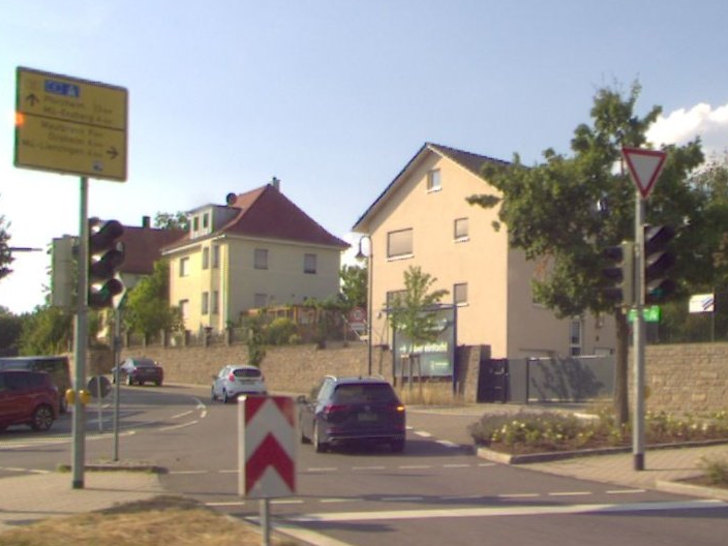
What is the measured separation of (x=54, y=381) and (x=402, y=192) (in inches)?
964

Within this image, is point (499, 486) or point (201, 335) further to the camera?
point (201, 335)

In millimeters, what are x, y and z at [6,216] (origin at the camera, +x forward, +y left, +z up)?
(47815, 16201, 2369)

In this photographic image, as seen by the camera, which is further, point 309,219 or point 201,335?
point 309,219

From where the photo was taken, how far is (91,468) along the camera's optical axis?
1620 cm

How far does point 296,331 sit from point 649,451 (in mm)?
40282

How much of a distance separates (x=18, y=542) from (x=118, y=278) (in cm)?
843

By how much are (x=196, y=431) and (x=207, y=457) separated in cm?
776

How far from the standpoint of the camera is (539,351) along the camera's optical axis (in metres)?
45.2

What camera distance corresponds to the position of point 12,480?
14683 millimetres

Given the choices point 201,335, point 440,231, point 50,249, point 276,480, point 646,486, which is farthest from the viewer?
point 201,335

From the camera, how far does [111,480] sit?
1450 centimetres

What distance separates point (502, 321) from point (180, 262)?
33439mm

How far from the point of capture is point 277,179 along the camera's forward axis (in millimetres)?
70485

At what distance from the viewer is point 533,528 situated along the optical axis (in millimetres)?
9619

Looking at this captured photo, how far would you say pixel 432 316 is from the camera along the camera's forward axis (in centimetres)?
3736

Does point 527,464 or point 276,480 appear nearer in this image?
point 276,480

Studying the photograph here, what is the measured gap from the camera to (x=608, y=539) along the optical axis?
9023mm

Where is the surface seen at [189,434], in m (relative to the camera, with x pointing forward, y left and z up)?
(25.00, 4.25, -3.84)

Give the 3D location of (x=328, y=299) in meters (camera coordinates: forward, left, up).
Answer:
(59.53, 2.04, -1.54)

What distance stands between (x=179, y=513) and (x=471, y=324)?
35.8 meters

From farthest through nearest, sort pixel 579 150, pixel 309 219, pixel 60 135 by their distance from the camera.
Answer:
pixel 309 219, pixel 579 150, pixel 60 135

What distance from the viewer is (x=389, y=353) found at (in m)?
42.7
